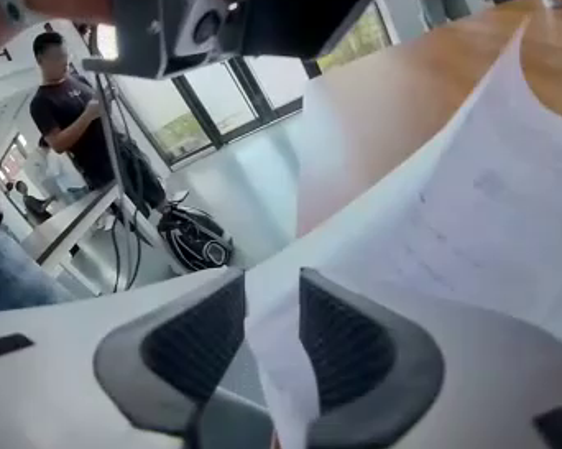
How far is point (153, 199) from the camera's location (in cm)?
161.3

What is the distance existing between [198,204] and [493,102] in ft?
7.771

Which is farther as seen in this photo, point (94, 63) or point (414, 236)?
point (414, 236)

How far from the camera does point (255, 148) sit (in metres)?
2.718

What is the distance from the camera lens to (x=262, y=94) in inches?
109.67

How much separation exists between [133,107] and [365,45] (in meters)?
3.327

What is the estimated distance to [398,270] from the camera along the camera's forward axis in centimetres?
17.3

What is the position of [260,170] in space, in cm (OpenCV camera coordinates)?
(-19.0, -49.7, 226.3)

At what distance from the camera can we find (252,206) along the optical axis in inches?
74.97

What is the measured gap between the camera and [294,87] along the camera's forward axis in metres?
2.721

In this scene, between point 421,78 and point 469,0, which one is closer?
point 421,78

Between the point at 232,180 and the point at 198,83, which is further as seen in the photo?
the point at 198,83

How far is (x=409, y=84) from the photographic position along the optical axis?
1.199 ft

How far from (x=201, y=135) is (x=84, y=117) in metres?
2.360

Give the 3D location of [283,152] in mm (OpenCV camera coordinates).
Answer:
(28, -690, 2324)

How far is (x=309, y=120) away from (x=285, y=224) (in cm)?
113.9

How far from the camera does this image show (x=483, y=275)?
13.9 centimetres

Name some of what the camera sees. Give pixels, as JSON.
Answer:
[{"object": "white sheet", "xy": [281, 379]}]
